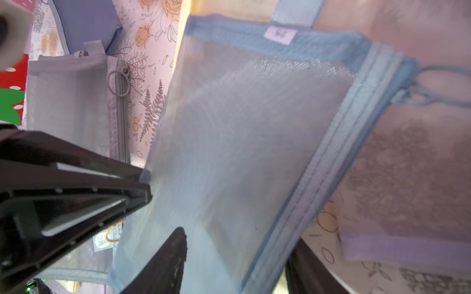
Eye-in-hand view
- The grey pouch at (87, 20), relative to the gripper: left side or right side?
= left
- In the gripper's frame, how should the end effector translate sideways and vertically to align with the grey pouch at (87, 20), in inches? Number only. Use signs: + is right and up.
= (-7.3, 4.9)
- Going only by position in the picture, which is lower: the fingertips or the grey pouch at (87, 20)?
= the fingertips
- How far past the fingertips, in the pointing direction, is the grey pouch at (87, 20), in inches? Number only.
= 7.3
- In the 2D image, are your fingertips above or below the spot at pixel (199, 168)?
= below
